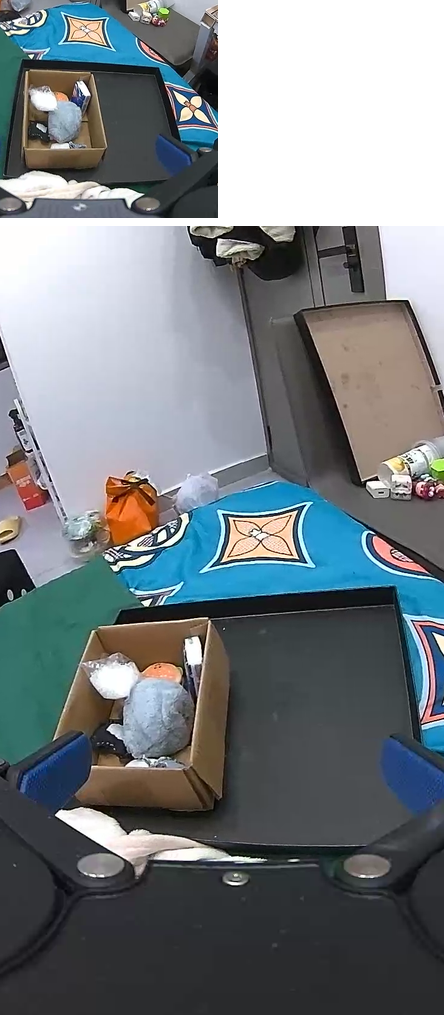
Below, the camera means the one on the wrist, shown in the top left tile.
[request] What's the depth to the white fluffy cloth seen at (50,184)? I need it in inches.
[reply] 15.3 inches, roughly.
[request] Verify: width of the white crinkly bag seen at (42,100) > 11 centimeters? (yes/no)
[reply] No.
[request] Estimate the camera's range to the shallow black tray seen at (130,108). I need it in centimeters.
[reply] That's 61.8 centimeters.
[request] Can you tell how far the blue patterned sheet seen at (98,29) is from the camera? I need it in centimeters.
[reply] Maybe 84.2 centimeters.
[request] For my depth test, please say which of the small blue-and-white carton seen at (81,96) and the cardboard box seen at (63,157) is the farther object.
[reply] The small blue-and-white carton, it's more distant.
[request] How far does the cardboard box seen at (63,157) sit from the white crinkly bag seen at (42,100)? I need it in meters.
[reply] Looks like 0.129 meters.
